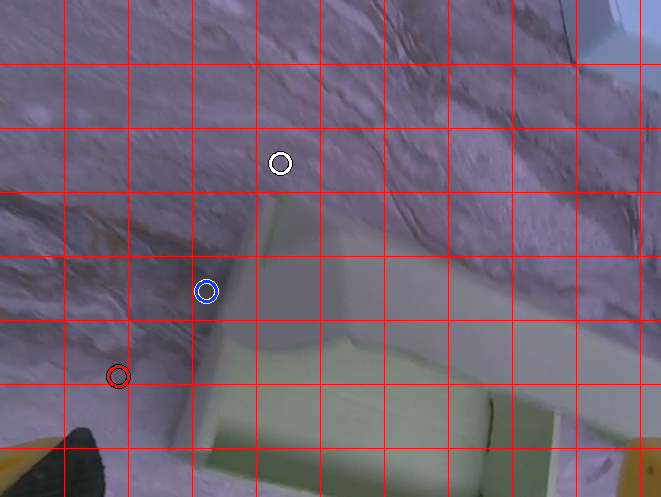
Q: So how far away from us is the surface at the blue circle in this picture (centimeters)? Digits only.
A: 25.4
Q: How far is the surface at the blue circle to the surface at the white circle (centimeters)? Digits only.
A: 7.5
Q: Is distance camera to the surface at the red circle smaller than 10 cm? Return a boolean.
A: false
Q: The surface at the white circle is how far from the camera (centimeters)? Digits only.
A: 28.9
